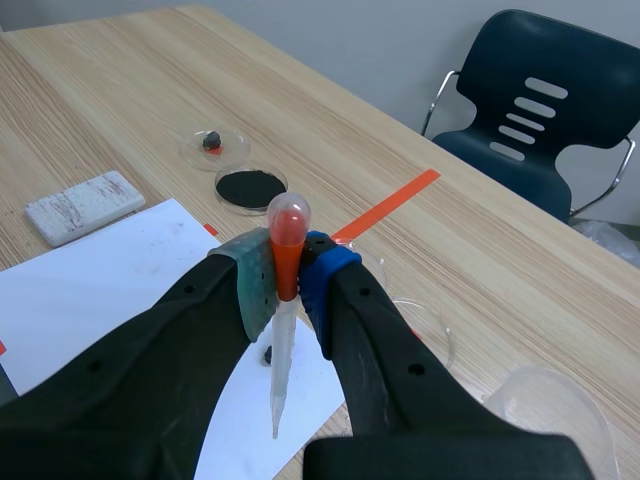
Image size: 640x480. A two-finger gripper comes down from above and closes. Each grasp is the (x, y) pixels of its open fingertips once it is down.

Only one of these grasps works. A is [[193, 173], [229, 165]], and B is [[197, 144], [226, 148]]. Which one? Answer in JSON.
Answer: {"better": "B", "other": "misses"}

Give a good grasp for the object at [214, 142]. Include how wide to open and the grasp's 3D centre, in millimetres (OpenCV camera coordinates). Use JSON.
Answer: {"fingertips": [[195, 150], [227, 141]], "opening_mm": 47, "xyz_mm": [-155, -124, 529]}

